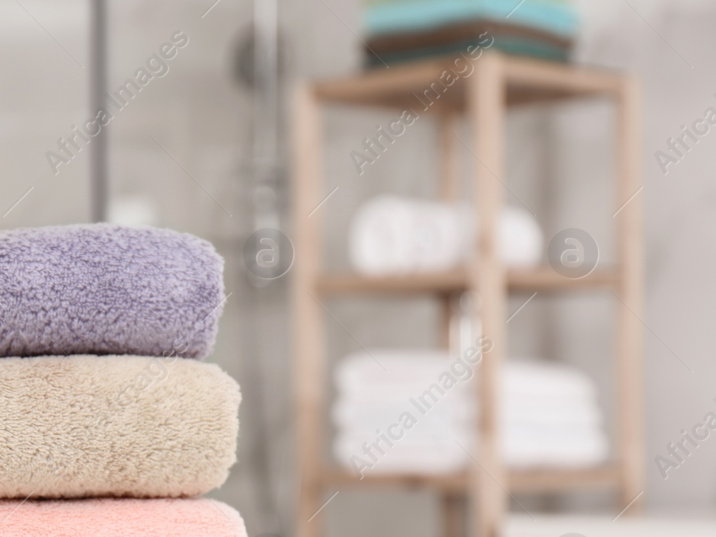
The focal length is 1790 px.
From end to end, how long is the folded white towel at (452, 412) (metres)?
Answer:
0.325 metres
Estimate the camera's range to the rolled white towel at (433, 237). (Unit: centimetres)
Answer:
221.9 centimetres
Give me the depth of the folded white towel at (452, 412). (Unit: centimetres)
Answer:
215.9 centimetres
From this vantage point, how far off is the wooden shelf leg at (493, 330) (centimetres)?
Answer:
210.3 centimetres
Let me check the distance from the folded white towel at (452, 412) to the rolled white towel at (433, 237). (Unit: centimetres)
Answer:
22.6 centimetres
